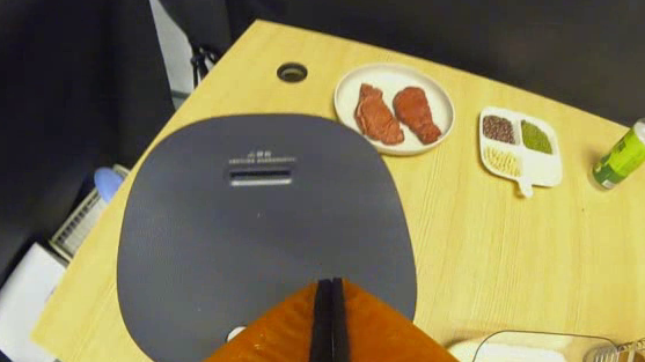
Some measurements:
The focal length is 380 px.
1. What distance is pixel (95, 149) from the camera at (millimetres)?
982 millimeters
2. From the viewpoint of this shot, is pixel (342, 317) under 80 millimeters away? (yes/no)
no
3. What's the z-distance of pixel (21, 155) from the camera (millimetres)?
655 millimeters
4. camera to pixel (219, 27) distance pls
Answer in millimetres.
987 millimeters
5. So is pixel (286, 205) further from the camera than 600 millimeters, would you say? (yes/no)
no
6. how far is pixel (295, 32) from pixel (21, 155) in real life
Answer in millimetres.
731 millimeters
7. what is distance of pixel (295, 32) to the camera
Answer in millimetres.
745 millimeters
